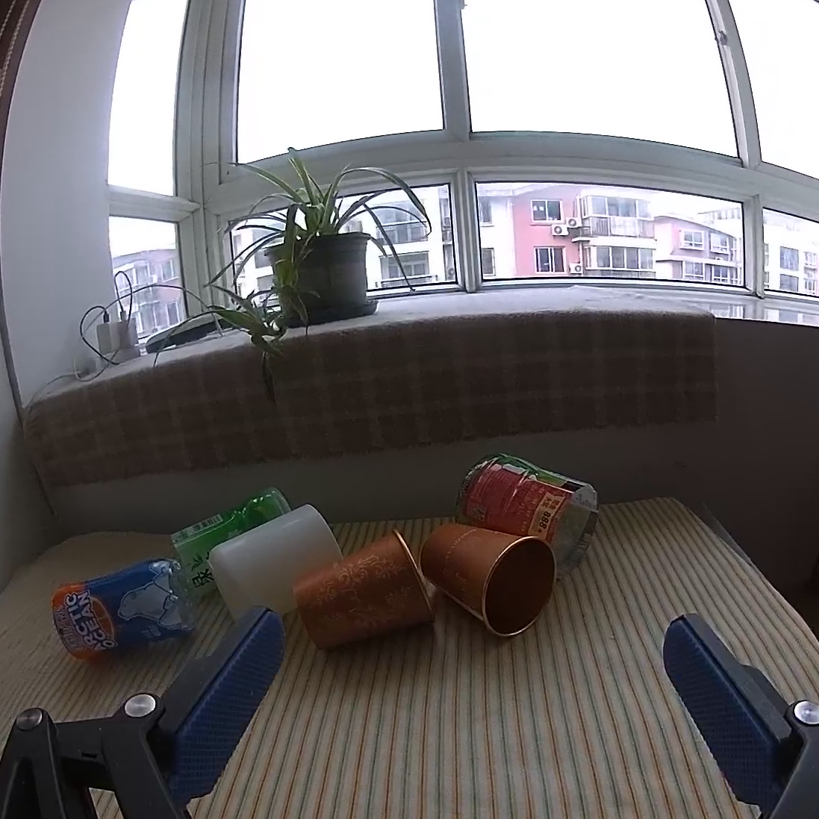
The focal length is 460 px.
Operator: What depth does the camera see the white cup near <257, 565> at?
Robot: It's roughly 12.0 inches from the lens.
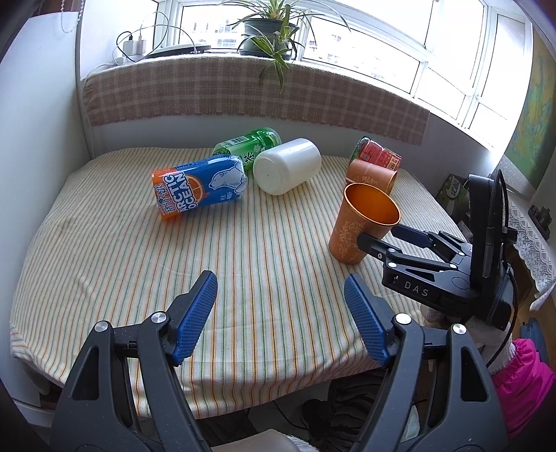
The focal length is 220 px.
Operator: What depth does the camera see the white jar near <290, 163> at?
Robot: It's roughly 11.7 inches from the lens.
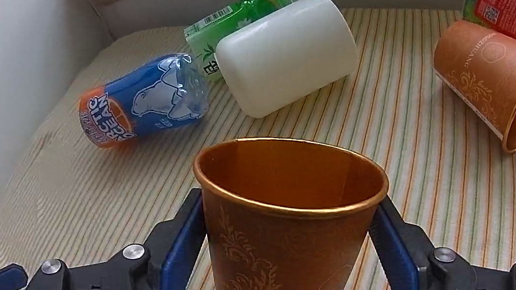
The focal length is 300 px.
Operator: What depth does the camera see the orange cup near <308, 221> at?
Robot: It's roughly 3.0 inches from the lens.
